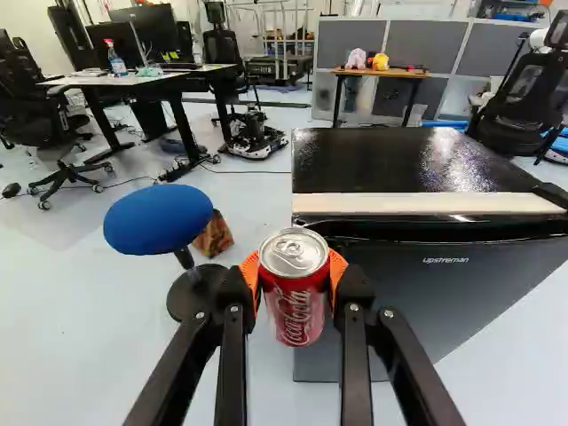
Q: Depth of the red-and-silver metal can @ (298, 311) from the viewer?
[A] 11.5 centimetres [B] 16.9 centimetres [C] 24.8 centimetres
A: [B] 16.9 centimetres
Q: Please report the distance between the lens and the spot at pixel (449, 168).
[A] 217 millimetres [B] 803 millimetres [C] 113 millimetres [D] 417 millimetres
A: [D] 417 millimetres
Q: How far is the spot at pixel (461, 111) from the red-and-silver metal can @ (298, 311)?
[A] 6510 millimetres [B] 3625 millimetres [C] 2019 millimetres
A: [B] 3625 millimetres
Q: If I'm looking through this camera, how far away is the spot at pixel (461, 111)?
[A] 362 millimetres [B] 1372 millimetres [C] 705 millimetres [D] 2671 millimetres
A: [D] 2671 millimetres
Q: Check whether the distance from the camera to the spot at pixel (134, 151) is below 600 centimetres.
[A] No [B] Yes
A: [B] Yes
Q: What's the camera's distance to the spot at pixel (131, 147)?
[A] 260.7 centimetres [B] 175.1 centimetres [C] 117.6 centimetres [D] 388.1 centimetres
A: [A] 260.7 centimetres
